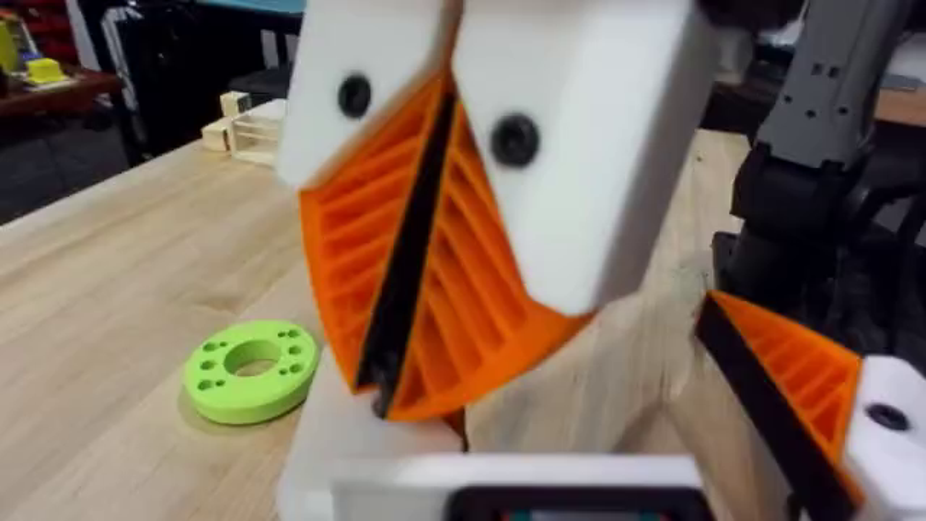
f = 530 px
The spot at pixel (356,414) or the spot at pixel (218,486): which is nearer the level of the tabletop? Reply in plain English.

The one that's lower is the spot at pixel (218,486).

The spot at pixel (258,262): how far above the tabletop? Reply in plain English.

Relative to the tabletop, the height of the spot at pixel (258,262) is 0.0 cm.

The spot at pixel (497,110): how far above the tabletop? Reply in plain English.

Relative to the tabletop, the height of the spot at pixel (497,110) is 25.3 cm.

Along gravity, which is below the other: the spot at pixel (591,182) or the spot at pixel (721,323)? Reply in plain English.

The one that's lower is the spot at pixel (721,323).

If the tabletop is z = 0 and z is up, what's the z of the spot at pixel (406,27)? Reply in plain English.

Relative to the tabletop, the height of the spot at pixel (406,27) is 26.3 cm.

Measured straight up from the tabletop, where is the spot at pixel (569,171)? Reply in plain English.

Relative to the tabletop, the height of the spot at pixel (569,171) is 24.6 cm.

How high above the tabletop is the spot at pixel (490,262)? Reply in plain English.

The spot at pixel (490,262) is 22.3 cm above the tabletop.

